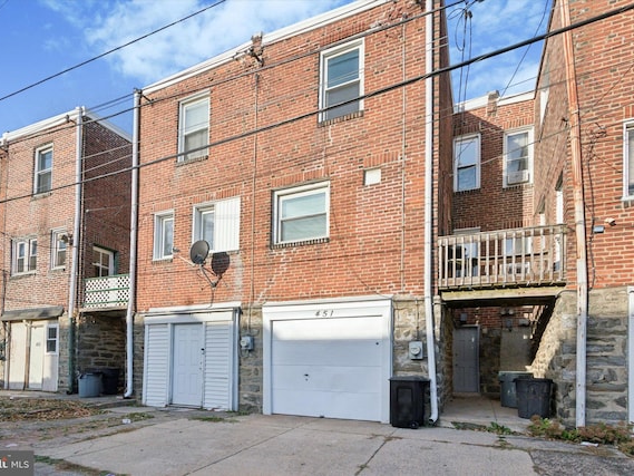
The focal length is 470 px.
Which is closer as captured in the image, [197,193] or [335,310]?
[335,310]

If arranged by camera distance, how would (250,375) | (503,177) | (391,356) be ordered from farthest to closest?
(503,177), (250,375), (391,356)

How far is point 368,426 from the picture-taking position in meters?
8.52

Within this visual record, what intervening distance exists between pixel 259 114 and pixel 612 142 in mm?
7252

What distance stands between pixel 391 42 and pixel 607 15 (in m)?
5.33

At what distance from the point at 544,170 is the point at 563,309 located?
16.0 ft

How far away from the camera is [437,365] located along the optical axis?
869cm

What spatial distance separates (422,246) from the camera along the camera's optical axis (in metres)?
8.96

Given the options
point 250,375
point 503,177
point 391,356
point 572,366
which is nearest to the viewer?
point 572,366

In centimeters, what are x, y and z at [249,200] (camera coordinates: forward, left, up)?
(1108, 161, 90)

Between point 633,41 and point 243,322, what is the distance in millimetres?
9056

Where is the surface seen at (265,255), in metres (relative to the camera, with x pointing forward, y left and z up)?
(10.64, 1.16, -0.40)

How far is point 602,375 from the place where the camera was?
732cm

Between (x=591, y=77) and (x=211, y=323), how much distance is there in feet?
30.0

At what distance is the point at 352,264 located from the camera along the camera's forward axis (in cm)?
961

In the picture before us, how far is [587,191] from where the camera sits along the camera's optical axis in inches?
305

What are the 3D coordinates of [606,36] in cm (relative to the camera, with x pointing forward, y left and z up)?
(792, -486, 338)

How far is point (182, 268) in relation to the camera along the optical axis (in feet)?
38.8

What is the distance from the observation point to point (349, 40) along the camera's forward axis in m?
10.0

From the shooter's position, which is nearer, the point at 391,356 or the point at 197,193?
the point at 391,356

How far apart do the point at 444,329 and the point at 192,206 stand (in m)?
6.82

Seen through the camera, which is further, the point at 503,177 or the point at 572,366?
the point at 503,177

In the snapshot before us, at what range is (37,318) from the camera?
48.7 ft
